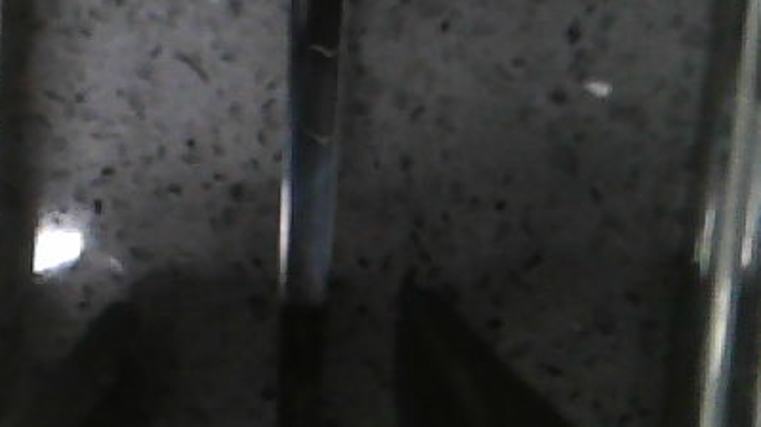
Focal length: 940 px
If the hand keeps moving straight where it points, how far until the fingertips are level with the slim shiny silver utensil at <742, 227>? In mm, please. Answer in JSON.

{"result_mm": 13}

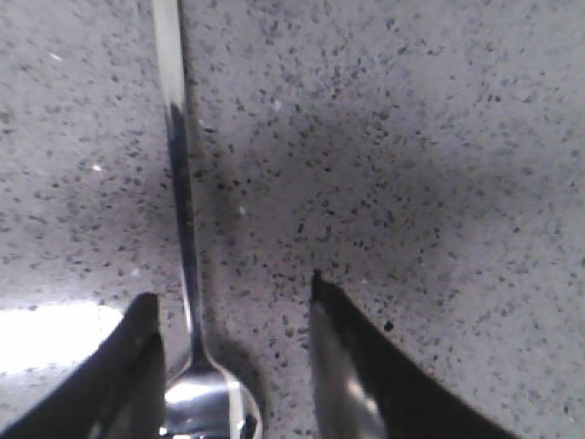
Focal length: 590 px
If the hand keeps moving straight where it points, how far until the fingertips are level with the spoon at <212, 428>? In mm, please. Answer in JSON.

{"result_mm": 58}

